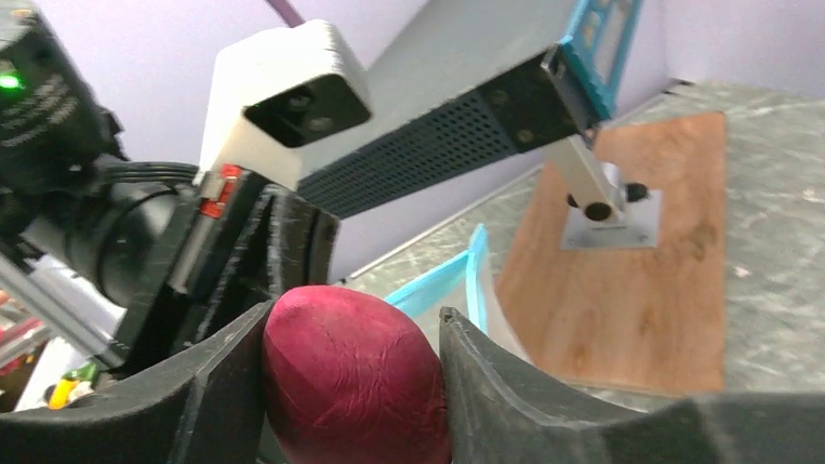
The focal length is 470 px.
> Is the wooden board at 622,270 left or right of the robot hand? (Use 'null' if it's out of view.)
right
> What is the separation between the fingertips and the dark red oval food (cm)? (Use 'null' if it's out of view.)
3.6
